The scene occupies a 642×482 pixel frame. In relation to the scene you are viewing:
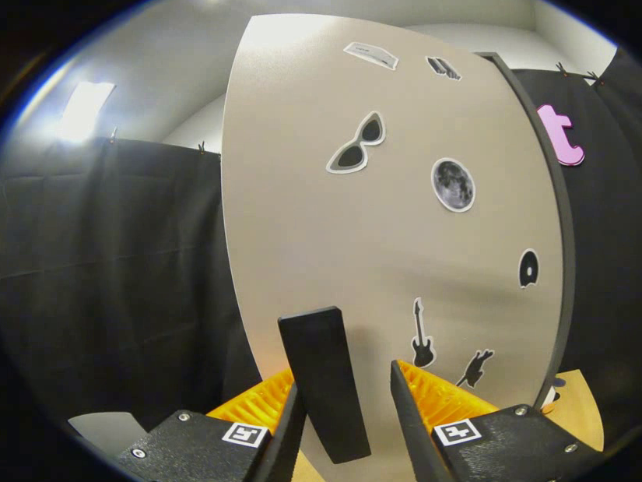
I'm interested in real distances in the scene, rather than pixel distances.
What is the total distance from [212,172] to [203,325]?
0.906 meters

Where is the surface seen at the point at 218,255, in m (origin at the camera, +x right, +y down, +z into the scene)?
(-0.506, 0.071, 1.183)

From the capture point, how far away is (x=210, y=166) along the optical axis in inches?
50.61

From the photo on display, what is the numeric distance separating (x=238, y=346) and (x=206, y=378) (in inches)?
9.66

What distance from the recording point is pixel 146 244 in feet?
2.813

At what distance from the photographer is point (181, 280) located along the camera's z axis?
0.980 metres

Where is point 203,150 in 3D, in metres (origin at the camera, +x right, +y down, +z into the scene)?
(-0.673, -0.589, 1.257)

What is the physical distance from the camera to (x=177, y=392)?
2.391 feet

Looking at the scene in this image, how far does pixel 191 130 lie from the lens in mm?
2050

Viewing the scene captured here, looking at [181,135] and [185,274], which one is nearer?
[185,274]

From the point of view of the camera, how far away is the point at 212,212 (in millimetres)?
1225

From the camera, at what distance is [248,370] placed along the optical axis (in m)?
1.041

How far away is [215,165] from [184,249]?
0.601 meters

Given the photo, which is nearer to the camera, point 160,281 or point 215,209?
point 160,281

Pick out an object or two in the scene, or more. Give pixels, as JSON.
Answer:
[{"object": "dark strip", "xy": [565, 233]}, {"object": "shoe cabinet door", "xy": [328, 225]}, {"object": "pale sheet", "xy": [106, 429]}, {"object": "black bar handle", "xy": [321, 373]}, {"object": "black cloth booth wall", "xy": [110, 279]}]

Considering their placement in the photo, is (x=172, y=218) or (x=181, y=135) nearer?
(x=172, y=218)

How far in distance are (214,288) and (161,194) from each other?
553 millimetres

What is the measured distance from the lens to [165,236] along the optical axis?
0.953m
